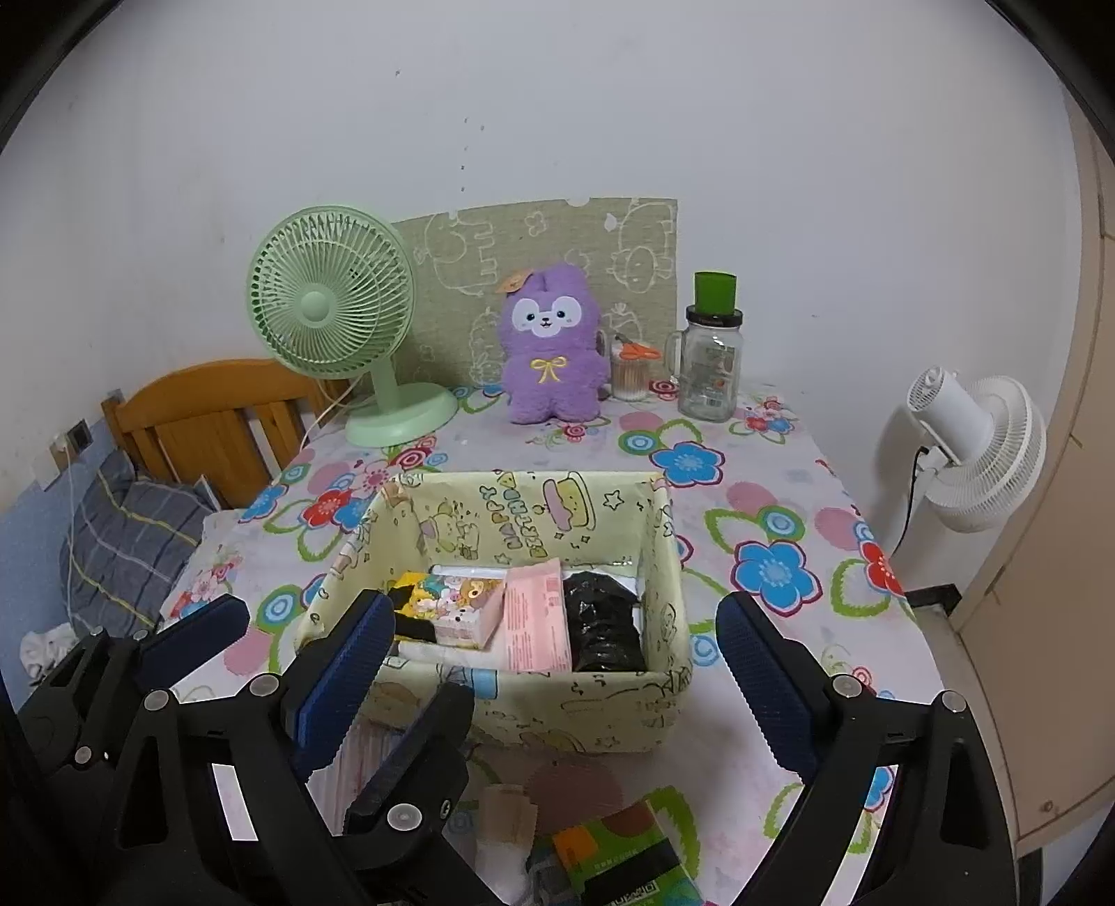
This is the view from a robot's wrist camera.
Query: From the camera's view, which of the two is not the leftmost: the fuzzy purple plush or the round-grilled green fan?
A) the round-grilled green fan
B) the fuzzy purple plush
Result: B
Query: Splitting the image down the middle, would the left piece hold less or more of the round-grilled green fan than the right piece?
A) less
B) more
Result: B
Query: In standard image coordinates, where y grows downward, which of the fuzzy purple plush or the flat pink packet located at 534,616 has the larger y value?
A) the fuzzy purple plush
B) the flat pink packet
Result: B
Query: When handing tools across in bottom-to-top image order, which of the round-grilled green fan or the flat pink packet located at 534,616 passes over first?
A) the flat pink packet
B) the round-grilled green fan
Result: A
